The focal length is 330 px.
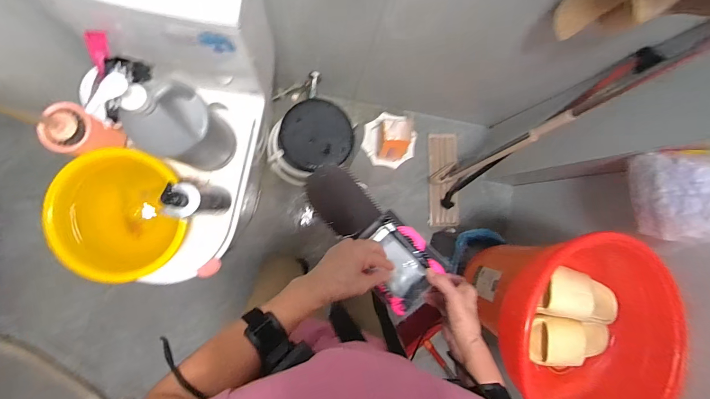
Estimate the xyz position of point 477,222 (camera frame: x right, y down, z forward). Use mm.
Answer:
(511, 94, 1369)

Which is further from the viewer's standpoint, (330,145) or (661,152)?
(330,145)

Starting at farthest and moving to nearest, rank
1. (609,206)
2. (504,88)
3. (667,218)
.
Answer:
(504,88) → (609,206) → (667,218)

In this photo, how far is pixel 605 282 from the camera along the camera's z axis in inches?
29.19

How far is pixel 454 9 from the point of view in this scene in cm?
100.8

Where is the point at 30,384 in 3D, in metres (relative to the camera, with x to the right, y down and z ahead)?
(-1.150, 0.656, 1.165)

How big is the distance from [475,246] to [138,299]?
4.079ft

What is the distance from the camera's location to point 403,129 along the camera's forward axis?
0.99 metres

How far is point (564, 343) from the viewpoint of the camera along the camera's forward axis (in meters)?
0.67

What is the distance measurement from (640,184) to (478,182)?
25.09 inches

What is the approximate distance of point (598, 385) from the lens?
28.01 inches

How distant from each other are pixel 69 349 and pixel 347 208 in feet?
4.25

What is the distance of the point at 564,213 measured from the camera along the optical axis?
1063 millimetres

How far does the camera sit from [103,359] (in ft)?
3.79

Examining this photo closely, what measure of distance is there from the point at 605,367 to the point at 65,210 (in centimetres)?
123.3

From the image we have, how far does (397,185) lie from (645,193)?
79.4 cm

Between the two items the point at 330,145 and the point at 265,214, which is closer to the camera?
the point at 330,145

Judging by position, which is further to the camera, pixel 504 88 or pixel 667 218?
pixel 504 88

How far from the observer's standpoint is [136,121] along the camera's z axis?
0.53 m

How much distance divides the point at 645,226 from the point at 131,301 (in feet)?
5.13

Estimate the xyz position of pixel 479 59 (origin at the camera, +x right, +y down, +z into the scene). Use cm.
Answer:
(40.4, -45.2, 106.3)

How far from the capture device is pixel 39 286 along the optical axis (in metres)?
1.24

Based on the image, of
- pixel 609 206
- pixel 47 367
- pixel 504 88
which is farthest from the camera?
pixel 47 367
